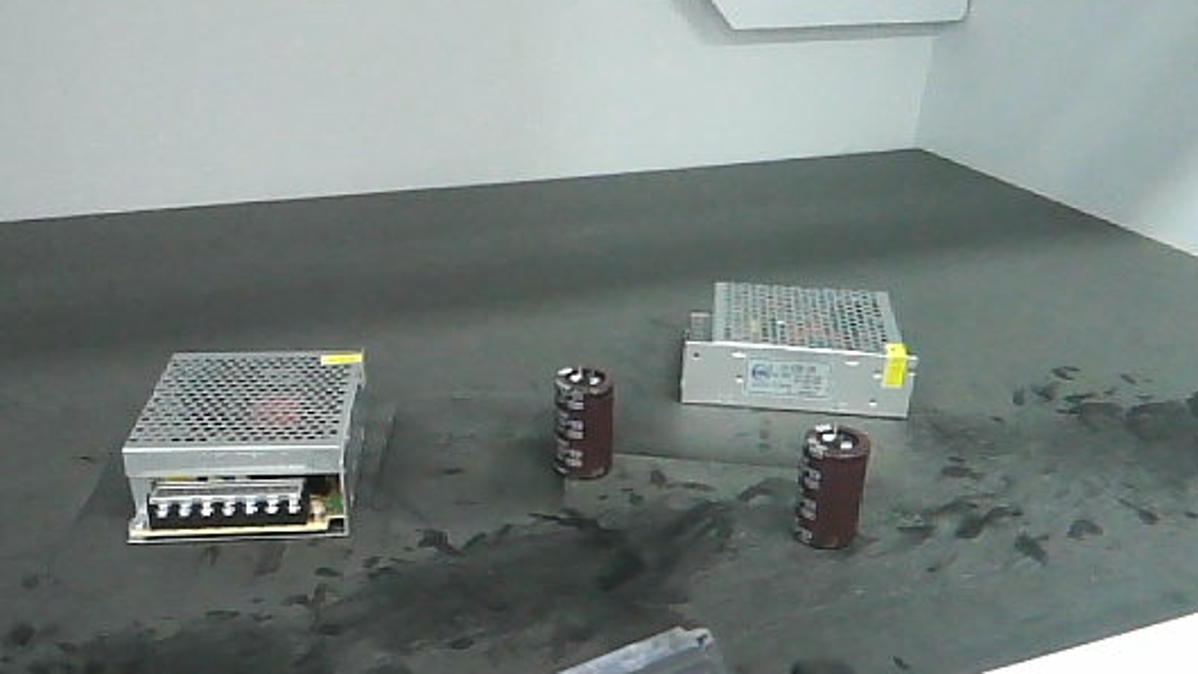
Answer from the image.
(1) In the real world, how wide is the brown capacitor at 837,453 (cm)?
Solution: 2.8
(2) Measure the brown capacitor at 837,453 for me, longest side. In cm, please.
Solution: 5.6
(3) Let me know the depth of the brown capacitor at 837,453. In cm, please.
Solution: 49.6
